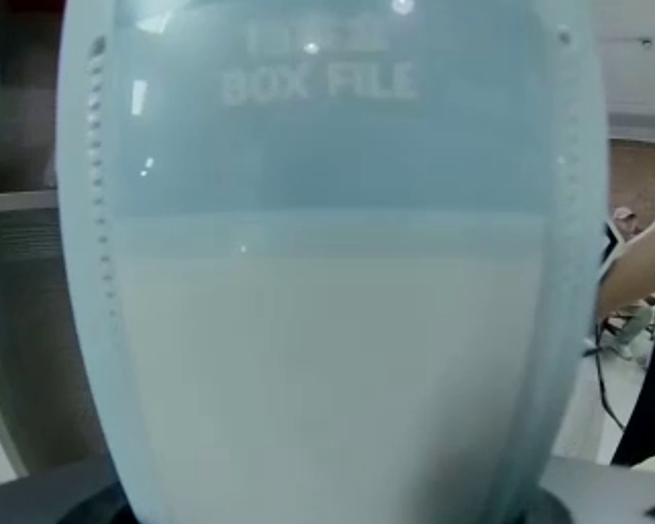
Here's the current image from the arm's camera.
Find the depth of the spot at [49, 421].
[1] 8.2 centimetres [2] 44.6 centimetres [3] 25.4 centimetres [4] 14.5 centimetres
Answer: [3] 25.4 centimetres
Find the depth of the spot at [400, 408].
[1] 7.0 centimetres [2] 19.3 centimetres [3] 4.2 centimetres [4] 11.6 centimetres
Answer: [3] 4.2 centimetres
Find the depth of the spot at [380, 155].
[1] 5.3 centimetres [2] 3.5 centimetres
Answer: [2] 3.5 centimetres
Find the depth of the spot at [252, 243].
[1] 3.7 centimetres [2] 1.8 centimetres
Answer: [1] 3.7 centimetres
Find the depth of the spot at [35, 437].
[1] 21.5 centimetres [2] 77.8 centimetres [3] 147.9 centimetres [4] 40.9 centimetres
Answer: [1] 21.5 centimetres
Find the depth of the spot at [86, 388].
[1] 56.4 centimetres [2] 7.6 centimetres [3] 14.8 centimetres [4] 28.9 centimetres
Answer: [4] 28.9 centimetres
